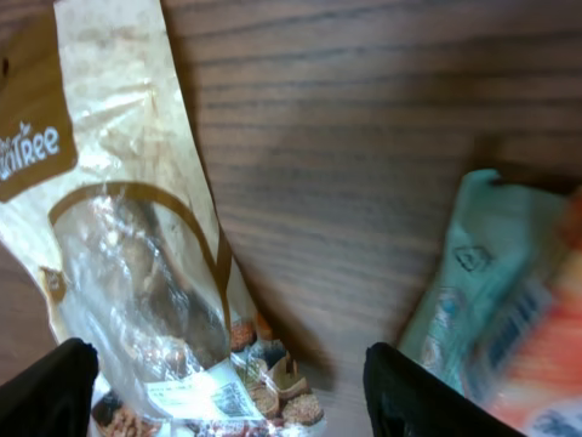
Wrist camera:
If you slide a sheet of paper down over the printed photo from its top edge, which of the barcode at [229, 399] or the packet at [62, 128] gets hidden first? The packet
Which would be the incorrect pick if the instruction was 'take the one on the left in this view', the packet at [62, 128] or the barcode at [229, 399]? The barcode
Looking at a see-through print of this image from the printed side, is the packet at [62, 128] to the left or right of the barcode at [229, 399]? Left
